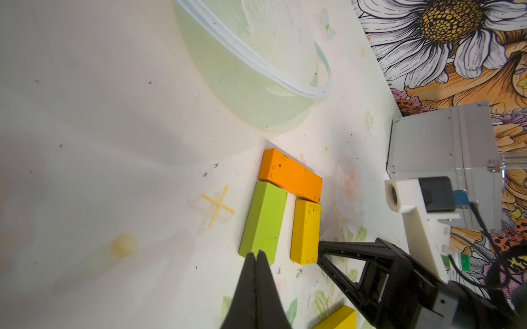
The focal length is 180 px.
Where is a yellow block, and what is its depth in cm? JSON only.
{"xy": [306, 224], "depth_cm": 19.3}
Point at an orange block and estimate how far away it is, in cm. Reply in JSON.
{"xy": [282, 172], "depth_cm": 17.7}
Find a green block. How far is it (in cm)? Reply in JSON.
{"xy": [269, 196], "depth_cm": 16.4}
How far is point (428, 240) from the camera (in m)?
0.17
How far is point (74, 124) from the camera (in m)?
0.10
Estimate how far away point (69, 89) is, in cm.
9.6
